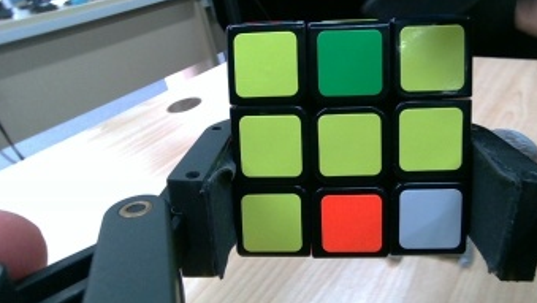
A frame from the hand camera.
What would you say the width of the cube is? Around 59 mm
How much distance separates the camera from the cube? Around 85 mm
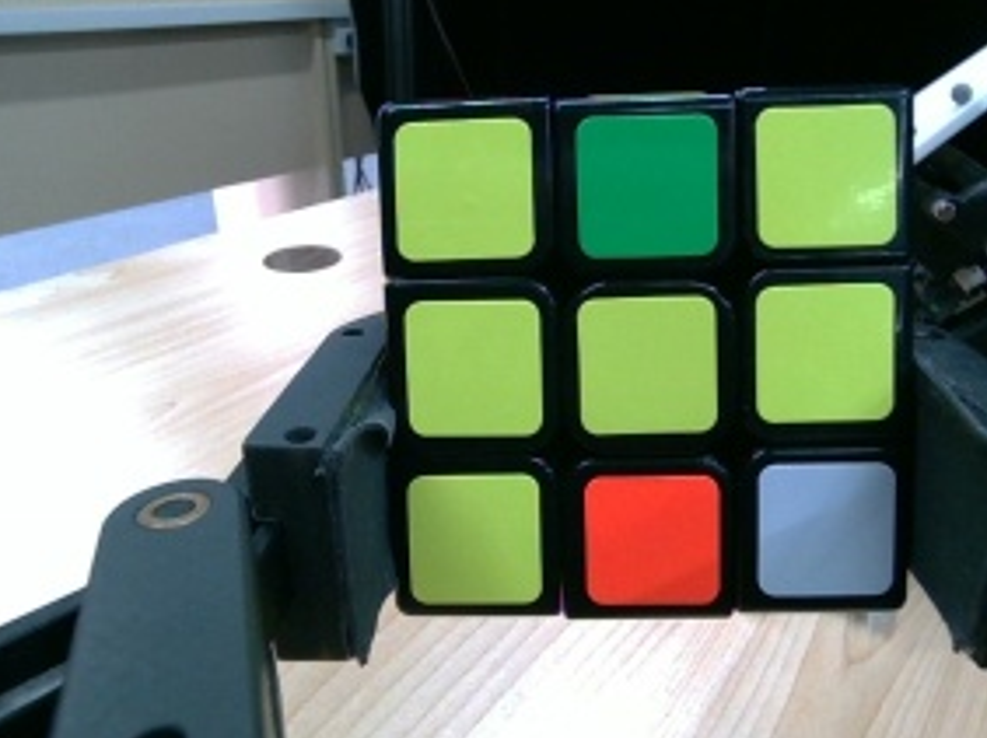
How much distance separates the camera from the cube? Around 86 mm
